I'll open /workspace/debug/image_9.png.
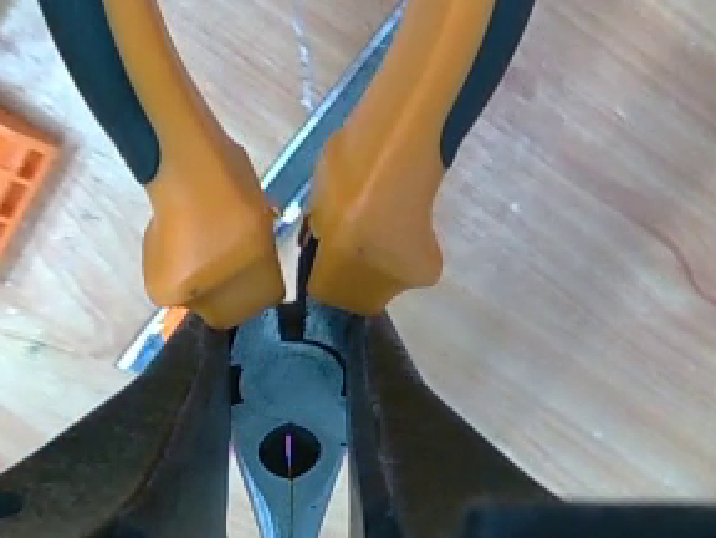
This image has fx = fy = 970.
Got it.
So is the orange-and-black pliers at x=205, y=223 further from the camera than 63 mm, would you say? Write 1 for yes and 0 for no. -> 1
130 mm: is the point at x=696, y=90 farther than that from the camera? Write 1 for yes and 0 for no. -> 1
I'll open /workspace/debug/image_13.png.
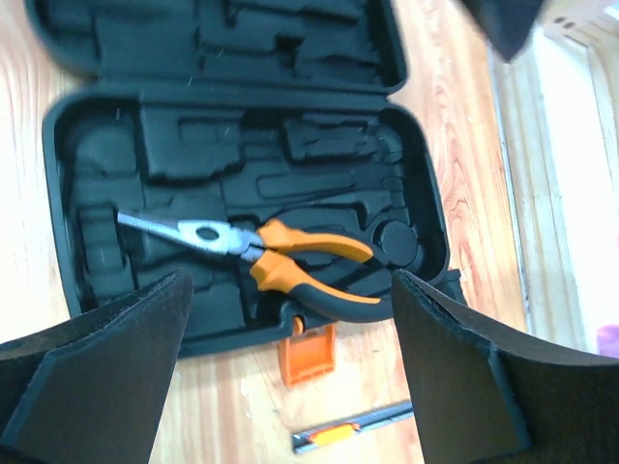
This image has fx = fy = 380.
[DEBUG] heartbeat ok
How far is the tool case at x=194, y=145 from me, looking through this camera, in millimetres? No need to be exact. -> Along the camera's viewing axis, the tool case at x=194, y=145 is 217 mm out.
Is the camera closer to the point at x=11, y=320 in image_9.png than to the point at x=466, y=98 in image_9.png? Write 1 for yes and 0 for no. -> 0
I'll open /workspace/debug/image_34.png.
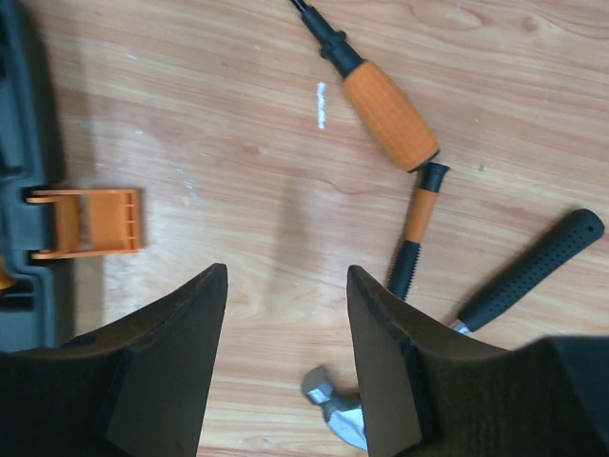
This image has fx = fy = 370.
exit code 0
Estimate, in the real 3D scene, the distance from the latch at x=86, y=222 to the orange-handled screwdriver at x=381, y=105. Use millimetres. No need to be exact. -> The vector from the latch at x=86, y=222 to the orange-handled screwdriver at x=381, y=105 has a length of 175 mm.
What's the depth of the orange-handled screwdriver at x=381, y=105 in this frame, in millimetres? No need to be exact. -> The orange-handled screwdriver at x=381, y=105 has a depth from the camera of 196 mm.
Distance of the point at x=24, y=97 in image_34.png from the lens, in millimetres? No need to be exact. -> The point at x=24, y=97 in image_34.png is at a depth of 170 mm.
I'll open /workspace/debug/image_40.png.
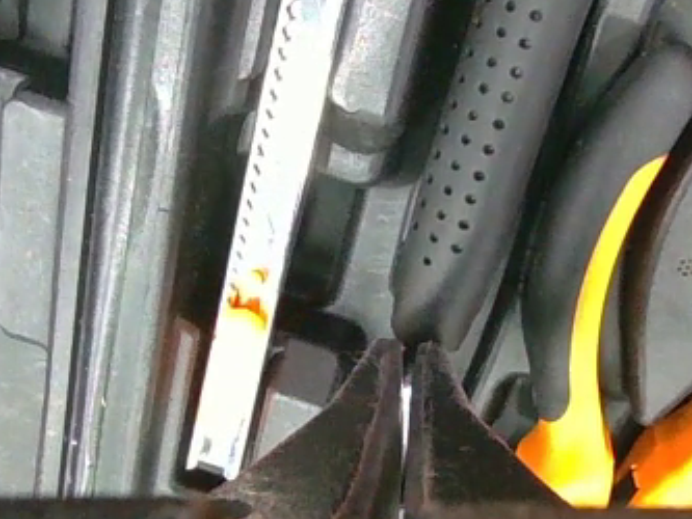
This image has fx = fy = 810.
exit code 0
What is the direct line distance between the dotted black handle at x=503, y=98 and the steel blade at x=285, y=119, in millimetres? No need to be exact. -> In the real scene, the dotted black handle at x=503, y=98 and the steel blade at x=285, y=119 are separated by 37 mm, point to point.
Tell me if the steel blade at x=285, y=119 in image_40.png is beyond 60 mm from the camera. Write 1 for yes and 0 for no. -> 1
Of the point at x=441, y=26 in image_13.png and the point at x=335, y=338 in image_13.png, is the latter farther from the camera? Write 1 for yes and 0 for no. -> 0
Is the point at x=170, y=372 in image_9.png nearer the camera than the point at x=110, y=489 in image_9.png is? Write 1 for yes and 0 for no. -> 0
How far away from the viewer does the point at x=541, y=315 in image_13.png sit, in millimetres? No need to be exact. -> The depth of the point at x=541, y=315 in image_13.png is 356 mm.
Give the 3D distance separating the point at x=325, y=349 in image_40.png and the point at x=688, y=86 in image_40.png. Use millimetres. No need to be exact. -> Going straight from the point at x=325, y=349 in image_40.png to the point at x=688, y=86 in image_40.png covers 84 mm.
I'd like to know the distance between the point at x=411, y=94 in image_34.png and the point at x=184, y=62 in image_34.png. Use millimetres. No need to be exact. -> Measured point to point, the point at x=411, y=94 in image_34.png and the point at x=184, y=62 in image_34.png are 132 mm apart.
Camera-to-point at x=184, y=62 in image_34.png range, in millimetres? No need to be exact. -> The estimated depth of the point at x=184, y=62 in image_34.png from the camera is 204 mm.
